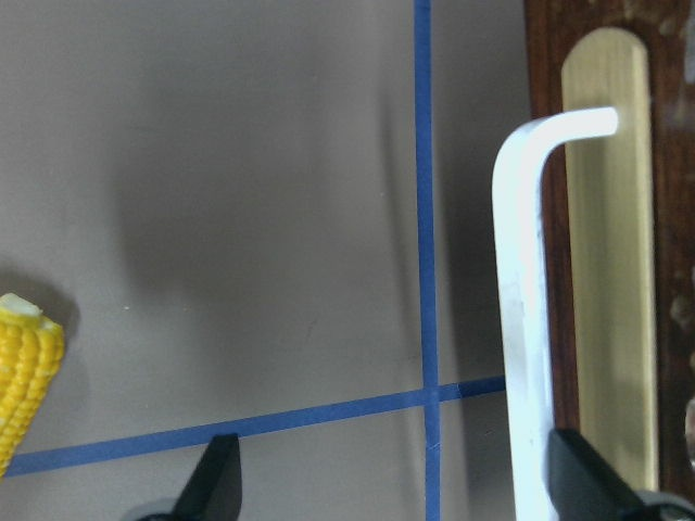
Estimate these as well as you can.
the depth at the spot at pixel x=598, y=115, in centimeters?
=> 13.8 cm
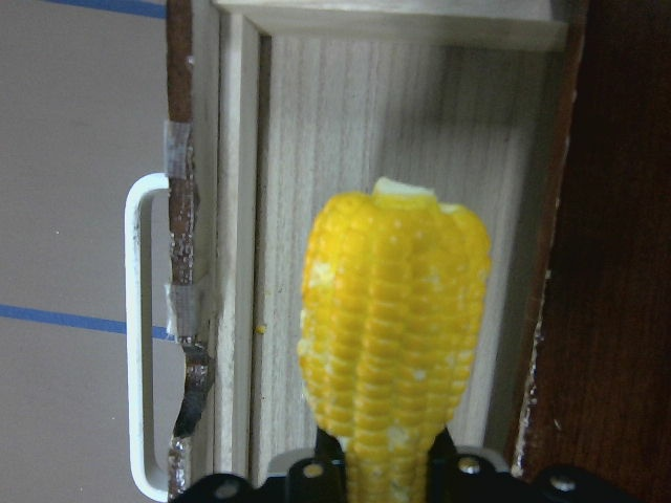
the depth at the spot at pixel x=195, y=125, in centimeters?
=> 18.1 cm
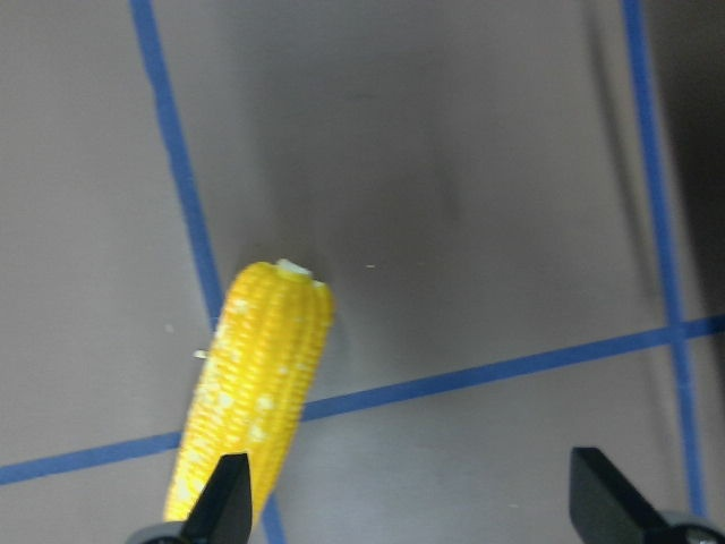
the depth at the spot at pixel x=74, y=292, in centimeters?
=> 26.4 cm
